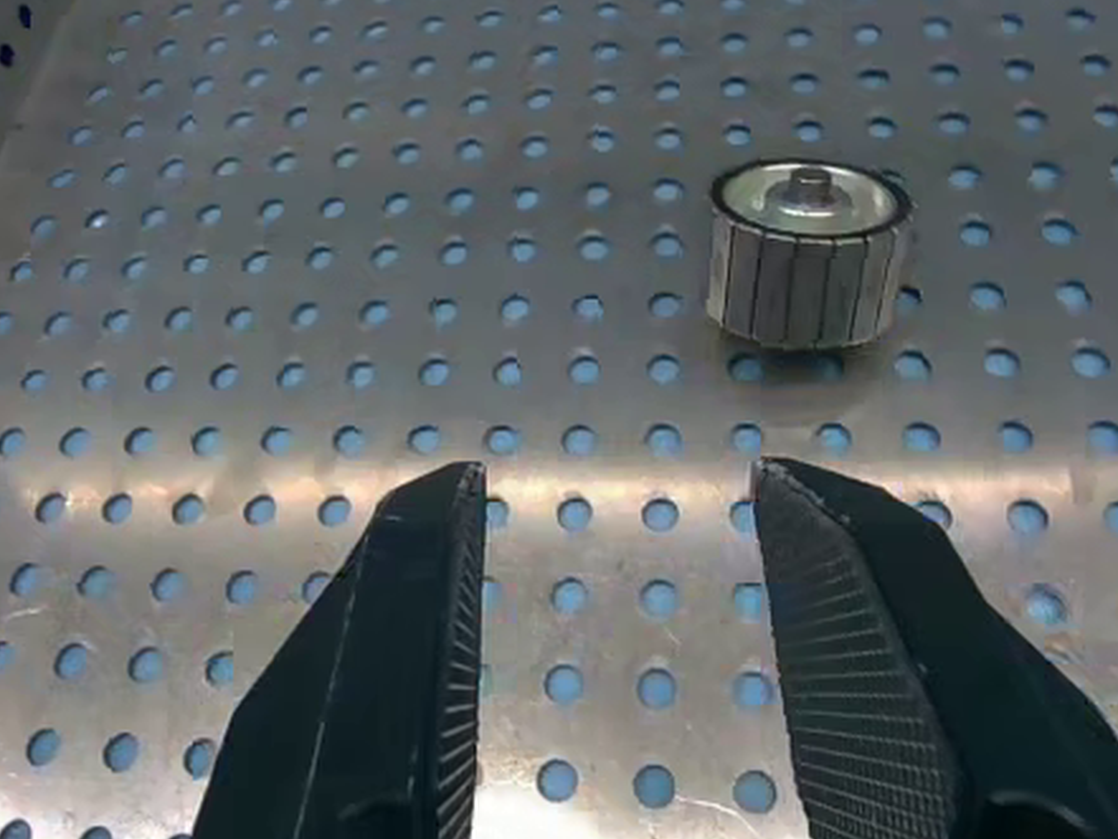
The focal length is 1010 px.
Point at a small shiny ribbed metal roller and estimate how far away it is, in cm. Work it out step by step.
Location: (812, 234)
Endpoints: (714, 252), (907, 257)
Size in pixels = √((907 - 714)² + (257 - 252)²) = 193 px
Actual size ≈ 3.6 cm
Distance = focal length · actual size / size in pixels = 1010 · 3.6 / 193 = 18.8 cm
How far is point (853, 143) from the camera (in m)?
0.24
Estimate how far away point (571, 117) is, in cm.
25.6
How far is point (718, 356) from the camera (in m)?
0.21
